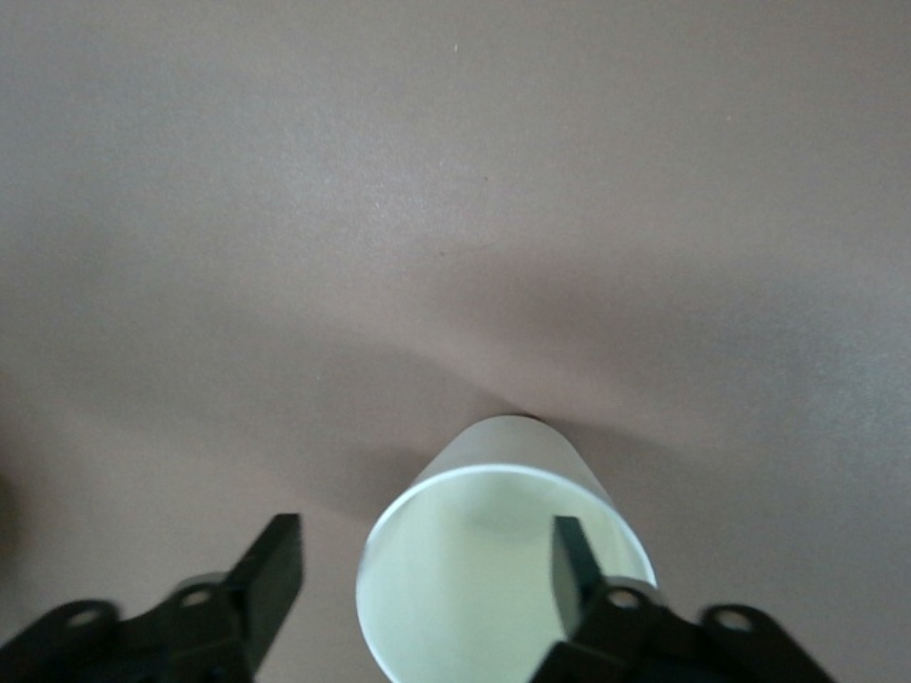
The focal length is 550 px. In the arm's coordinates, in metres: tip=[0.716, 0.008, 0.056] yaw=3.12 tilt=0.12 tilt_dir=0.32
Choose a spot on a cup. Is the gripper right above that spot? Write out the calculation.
Cup: at (457, 608)
Where the gripper would land: (451, 481)
Offset right in the image ≈ 0.008 m
Offset up in the image ≈ -0.027 m
Image right, in the arm's axes = (cos(yaw), sin(yaw)) = (cos(3.12), sin(3.12)) = (-1.000, 0.022)
Image up, in the arm's axes = (-sin(yaw), cos(yaw)) = (-0.022, -1.000)
Move = offset right × image right + offset up × image up = 0.008 × (-1.000, 0.022) + (-0.027) × (-0.022, -1.000) = (-0.007, 0.027) m
Target = tip + move = (0.716, 0.008) + (-0.007, 0.027) = (0.709, 0.035) m
Length of the move = √((-0.007)² + 0.027²) = 0.028 m
Lined up (within 0.02 m)? 0.028 ≥ 0.02, so no
